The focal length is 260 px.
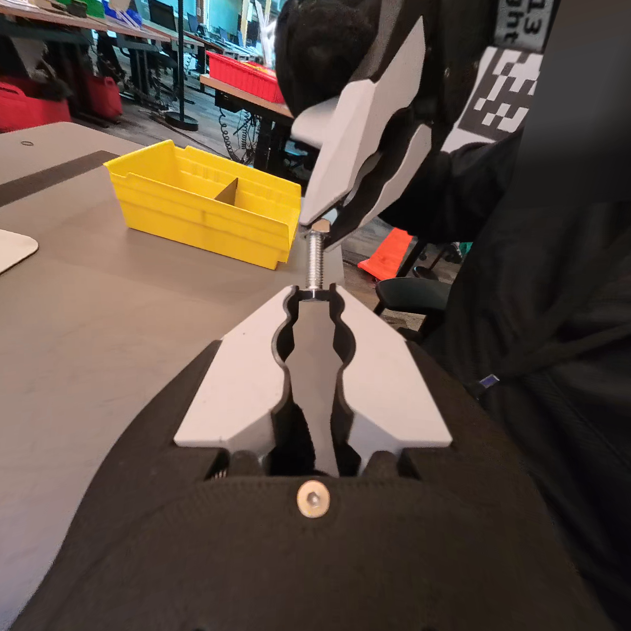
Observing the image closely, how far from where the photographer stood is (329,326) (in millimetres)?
442

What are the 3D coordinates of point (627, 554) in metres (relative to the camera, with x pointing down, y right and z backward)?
(0.157, 0.205, -0.174)

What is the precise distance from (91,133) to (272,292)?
708 millimetres

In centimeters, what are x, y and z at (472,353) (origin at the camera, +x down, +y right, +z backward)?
(4.2, 17.5, -29.5)

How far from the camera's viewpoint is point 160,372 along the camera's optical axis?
0.30m

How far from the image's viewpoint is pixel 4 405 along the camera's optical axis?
0.779 feet

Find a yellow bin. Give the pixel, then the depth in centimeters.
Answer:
(204, 204), 41.6 centimeters

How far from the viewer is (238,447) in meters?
0.06

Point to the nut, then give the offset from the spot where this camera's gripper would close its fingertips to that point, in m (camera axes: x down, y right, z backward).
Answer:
[321, 225], offset (-0.031, 0.003, 0.016)

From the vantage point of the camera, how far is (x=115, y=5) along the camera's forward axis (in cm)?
240.8

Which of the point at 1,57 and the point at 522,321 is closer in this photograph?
the point at 522,321

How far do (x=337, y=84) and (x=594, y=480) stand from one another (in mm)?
304

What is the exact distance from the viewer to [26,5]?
1.62 m

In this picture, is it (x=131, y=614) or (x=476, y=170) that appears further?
(x=476, y=170)

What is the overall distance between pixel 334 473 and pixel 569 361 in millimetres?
236

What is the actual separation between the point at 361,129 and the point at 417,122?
54 millimetres

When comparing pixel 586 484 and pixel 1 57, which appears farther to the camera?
pixel 1 57

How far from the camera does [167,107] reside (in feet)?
10.97

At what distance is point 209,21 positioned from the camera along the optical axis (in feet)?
15.91
